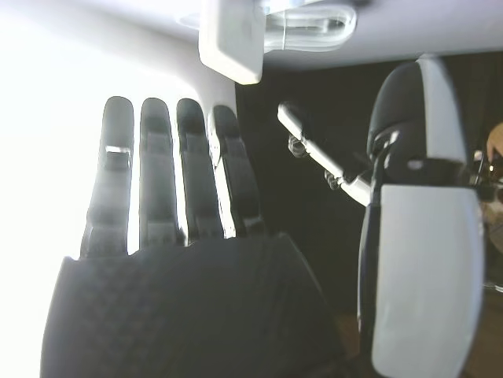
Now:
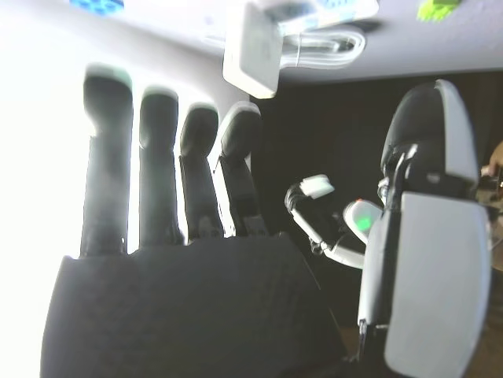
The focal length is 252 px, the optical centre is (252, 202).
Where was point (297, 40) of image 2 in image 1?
[283, 19]
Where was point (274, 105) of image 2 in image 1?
[263, 92]
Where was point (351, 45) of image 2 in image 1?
[341, 24]
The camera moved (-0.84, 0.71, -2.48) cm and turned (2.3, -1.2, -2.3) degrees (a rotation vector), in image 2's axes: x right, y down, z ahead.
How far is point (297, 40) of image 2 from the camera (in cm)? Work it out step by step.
Match in image 1: (283, 19)
Lens distortion: too large to triangulate
Estimated depth ≈ 37.2 cm
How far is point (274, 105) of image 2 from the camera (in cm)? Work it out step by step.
Match in image 1: (263, 92)
Lens distortion: small
Corrected for the turn = (263, 92) rotated by (-2.3, 1.2, 2.3) degrees = (272, 104)
Disparity in x = 272 - 274 = -2 px, too small to triangulate
Estimated depth ≈ 79.4 cm
